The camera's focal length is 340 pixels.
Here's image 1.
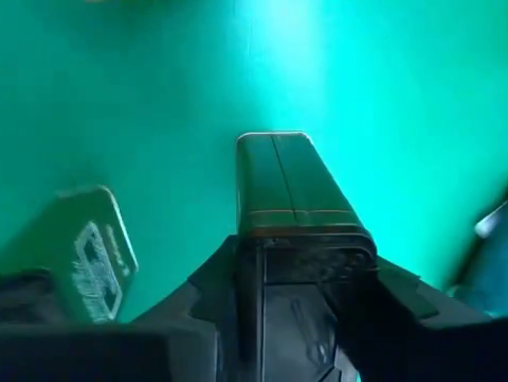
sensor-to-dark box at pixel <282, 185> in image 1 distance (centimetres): 10
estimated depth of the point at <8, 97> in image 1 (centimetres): 17
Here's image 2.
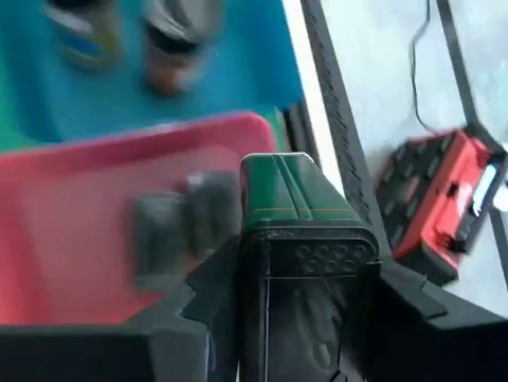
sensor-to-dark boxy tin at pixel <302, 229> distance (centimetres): 8
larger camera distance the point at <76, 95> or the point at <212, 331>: point at <76, 95>
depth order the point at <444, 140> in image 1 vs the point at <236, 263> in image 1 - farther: point at <444, 140> in image 1
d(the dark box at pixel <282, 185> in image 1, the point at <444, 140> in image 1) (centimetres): 15
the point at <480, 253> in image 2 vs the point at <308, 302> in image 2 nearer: point at <308, 302> in image 2
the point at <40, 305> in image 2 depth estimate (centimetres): 24
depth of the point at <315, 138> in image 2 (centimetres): 30
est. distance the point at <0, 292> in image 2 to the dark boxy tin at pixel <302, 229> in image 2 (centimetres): 20
